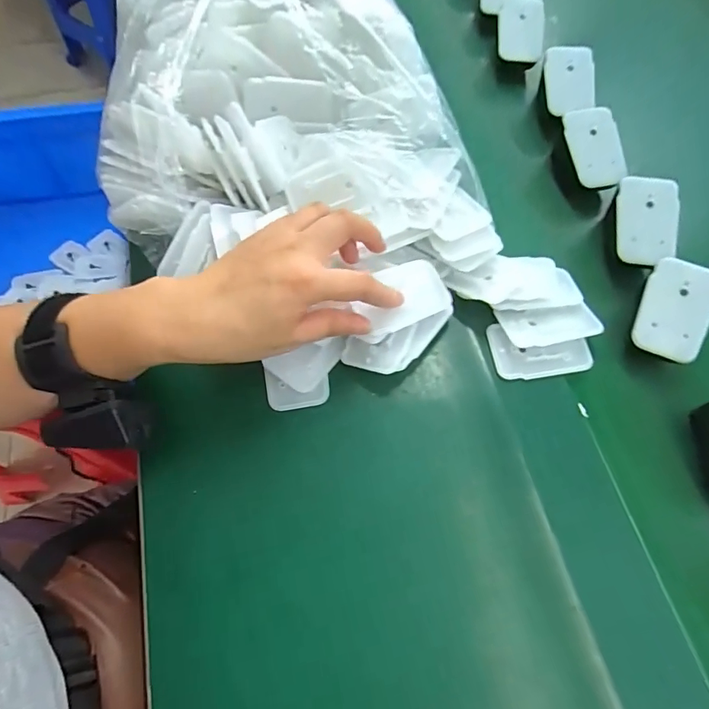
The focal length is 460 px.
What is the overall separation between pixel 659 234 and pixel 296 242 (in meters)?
0.27

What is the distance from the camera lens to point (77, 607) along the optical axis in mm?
298

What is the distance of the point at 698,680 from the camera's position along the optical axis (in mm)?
289

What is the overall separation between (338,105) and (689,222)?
26.34 inches

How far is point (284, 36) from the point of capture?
1.046 feet

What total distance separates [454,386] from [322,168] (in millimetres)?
186

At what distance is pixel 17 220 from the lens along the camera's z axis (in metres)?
0.69

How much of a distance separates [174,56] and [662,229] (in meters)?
0.37

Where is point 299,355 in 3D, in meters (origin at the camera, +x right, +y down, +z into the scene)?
(-0.038, 0.001, 0.315)

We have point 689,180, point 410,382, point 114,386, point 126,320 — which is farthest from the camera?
point 689,180

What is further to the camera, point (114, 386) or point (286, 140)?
point (286, 140)

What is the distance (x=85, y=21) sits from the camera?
1220 mm

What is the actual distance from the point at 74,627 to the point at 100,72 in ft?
5.30

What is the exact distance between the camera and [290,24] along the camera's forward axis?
0.32 meters

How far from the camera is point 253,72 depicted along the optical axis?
0.33m

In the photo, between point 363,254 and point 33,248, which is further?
point 33,248

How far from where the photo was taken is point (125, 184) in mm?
334

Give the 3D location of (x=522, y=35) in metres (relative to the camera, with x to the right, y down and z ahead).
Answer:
(0.160, -0.303, 0.433)

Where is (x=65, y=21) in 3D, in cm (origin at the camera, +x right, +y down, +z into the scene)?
(-81.7, -94.0, 128.9)

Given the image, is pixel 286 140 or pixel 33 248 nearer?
pixel 286 140

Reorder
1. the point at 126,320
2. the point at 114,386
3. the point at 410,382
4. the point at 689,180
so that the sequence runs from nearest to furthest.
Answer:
the point at 126,320, the point at 114,386, the point at 410,382, the point at 689,180

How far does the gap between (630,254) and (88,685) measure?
456 mm

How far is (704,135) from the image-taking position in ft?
2.19
